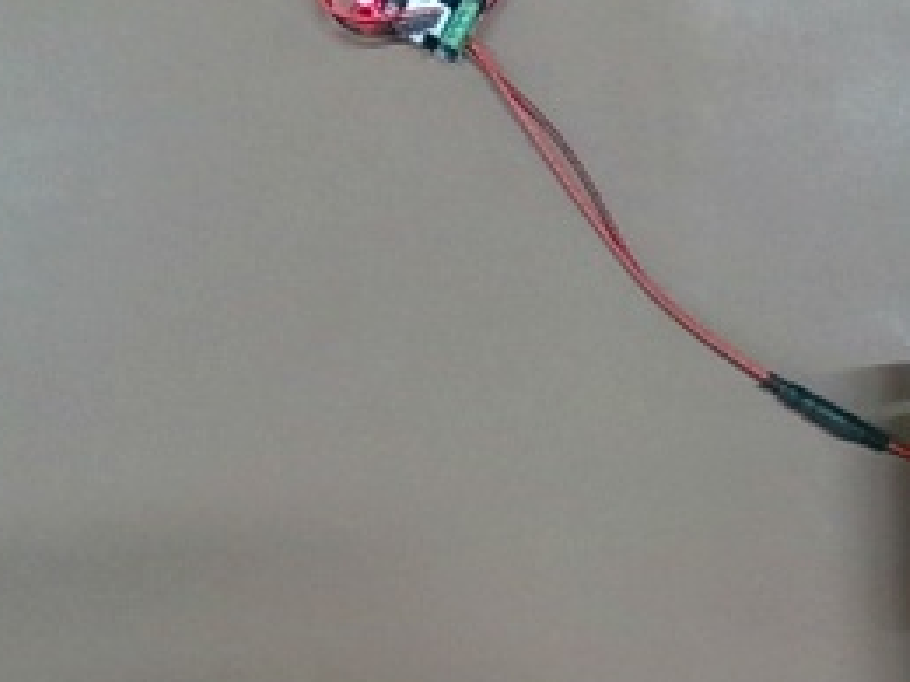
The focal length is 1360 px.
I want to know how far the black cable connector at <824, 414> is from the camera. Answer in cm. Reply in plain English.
58 cm or so.
